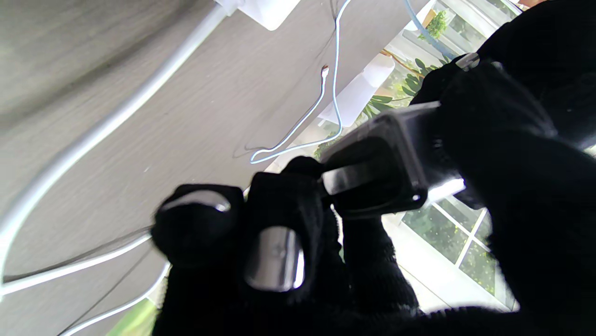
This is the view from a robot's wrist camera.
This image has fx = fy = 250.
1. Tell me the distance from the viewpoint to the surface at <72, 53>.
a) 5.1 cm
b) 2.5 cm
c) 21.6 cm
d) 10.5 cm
d
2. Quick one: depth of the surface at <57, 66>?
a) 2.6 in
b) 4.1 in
b
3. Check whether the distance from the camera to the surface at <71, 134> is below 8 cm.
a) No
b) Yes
a
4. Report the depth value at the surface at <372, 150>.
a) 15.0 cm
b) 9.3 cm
b
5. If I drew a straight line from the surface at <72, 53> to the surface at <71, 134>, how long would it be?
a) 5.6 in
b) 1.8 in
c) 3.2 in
b
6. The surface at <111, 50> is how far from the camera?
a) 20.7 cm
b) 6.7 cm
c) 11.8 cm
c
